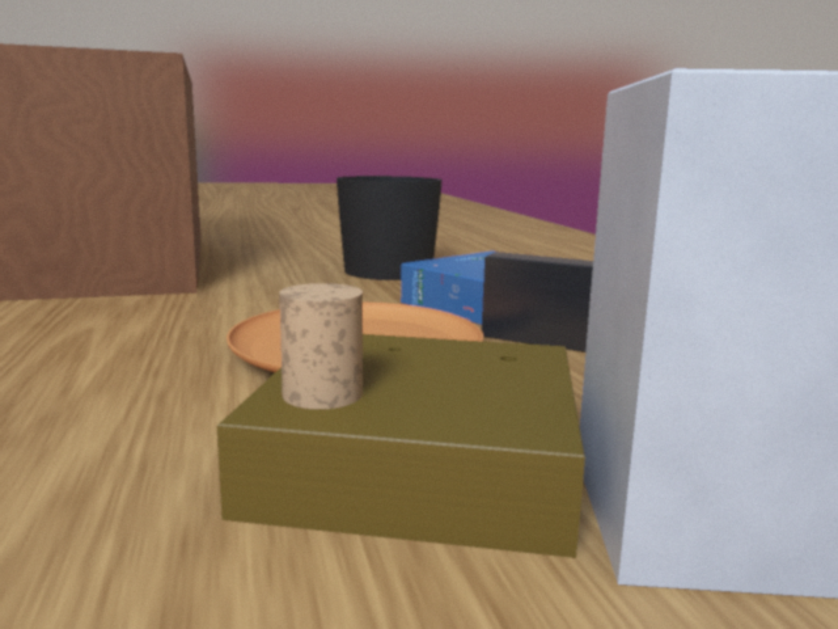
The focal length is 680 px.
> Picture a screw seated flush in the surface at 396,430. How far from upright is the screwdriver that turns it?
0°
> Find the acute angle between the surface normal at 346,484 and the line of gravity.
90°
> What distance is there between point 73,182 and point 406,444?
39 centimeters
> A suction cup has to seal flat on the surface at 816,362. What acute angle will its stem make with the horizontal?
0°
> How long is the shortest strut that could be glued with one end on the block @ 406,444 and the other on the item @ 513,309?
10 centimeters
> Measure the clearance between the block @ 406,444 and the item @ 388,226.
27 centimeters
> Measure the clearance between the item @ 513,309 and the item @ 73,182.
23 centimeters
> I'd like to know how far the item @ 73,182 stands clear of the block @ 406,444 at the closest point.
25 centimeters
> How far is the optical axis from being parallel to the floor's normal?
76°
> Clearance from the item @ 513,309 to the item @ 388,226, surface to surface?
16 centimeters
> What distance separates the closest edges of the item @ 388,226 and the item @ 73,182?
12 centimeters
